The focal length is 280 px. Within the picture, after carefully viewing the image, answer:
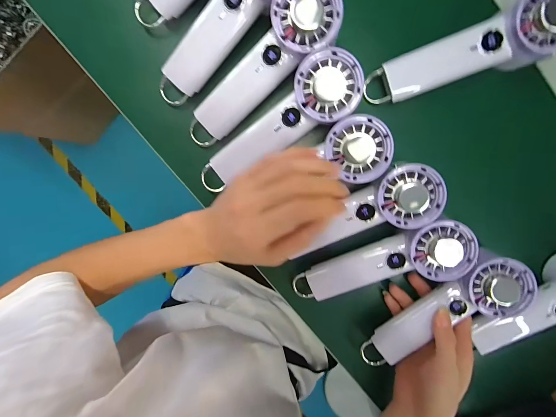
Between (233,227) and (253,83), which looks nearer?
(233,227)

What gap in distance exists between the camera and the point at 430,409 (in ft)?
0.977

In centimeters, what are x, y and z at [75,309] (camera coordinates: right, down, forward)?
(-17.1, 8.5, 23.4)

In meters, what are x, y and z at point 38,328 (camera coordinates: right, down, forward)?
(-0.179, 0.090, 0.208)

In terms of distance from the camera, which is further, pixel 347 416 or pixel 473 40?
pixel 347 416

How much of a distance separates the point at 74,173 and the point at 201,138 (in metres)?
1.077

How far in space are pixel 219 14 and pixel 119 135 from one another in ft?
2.522

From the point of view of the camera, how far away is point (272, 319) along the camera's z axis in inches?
17.19

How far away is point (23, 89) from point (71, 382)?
75.5 cm

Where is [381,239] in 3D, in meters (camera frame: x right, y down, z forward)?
(0.119, 0.036, 0.321)

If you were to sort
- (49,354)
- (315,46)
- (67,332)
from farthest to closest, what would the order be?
(315,46), (67,332), (49,354)

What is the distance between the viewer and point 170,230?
11.12 inches

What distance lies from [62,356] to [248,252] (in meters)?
0.143

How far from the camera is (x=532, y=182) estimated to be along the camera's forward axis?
1.429 feet

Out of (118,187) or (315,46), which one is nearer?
(315,46)

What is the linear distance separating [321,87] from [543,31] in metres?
0.209

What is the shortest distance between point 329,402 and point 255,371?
1099 millimetres

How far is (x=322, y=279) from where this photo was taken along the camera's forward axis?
0.324 m

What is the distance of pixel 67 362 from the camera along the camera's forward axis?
18.4 cm

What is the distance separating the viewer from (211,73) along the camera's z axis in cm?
30.0

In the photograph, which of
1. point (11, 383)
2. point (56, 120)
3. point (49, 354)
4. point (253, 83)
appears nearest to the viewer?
point (11, 383)

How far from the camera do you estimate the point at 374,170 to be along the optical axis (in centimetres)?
27.3

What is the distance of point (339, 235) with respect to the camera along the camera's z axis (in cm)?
30.6
